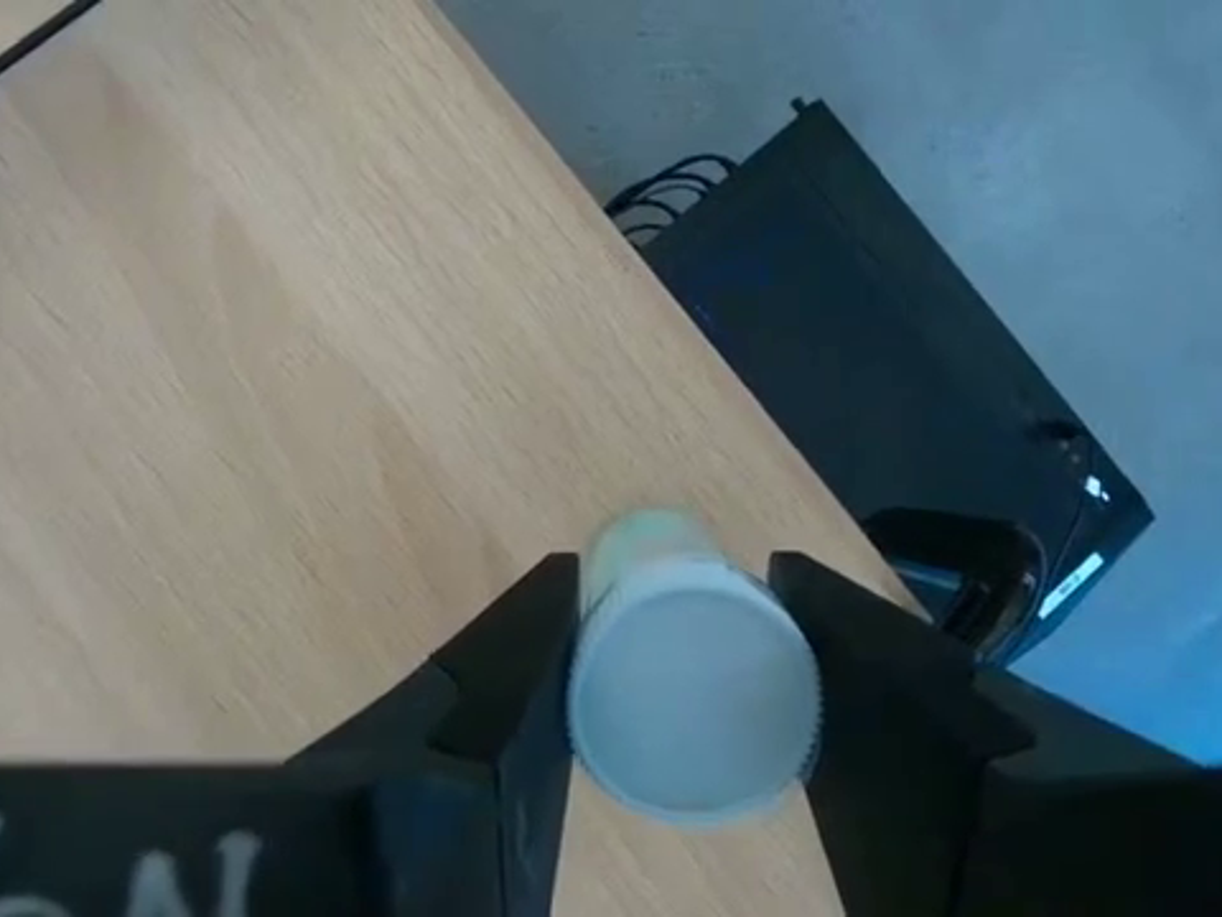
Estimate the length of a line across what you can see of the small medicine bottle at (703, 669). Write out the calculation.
Actual size ~ 2.5 cm
Edges: (573, 655), (818, 683)
Size in pixels = sqrt((818 - 573)**2 + (683 - 655)**2) = 247 px
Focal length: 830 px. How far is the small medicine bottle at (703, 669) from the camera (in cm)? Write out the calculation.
Distance = focal length * actual size / size in pixels = 830 * 2.5 / 247 = 8.4 cm
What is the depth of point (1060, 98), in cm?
120.8
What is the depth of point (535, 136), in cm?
14.6
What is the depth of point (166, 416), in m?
0.139
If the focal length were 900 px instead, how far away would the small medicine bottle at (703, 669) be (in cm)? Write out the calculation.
Distance = focal length * actual size / size in pixels = 900 * 2.5 / 247 = 9.1 cm
